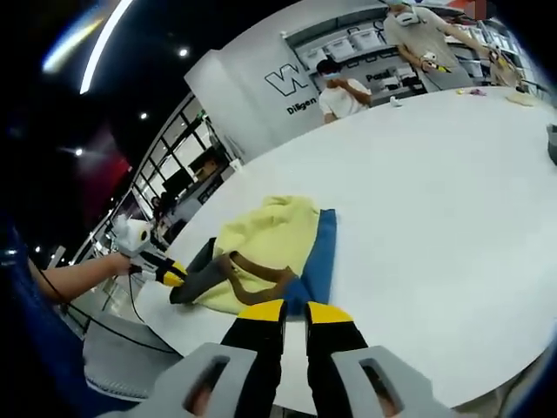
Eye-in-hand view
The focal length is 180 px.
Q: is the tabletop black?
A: no, the tabletop is white.
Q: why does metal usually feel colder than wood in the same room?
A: metal conducts heat away from your hand faster than wood does.
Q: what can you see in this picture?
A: folded cloth, white table, gripper fingers, people, ceiling lights, wall sign
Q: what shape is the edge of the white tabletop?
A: curved, looks rounded
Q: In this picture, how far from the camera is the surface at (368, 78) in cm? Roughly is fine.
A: The camera is 185 cm from the surface at (368, 78).
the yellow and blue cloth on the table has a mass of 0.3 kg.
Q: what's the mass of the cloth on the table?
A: 0.3 kg
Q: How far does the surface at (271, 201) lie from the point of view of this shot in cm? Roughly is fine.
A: The surface at (271, 201) sits about 45 cm away.
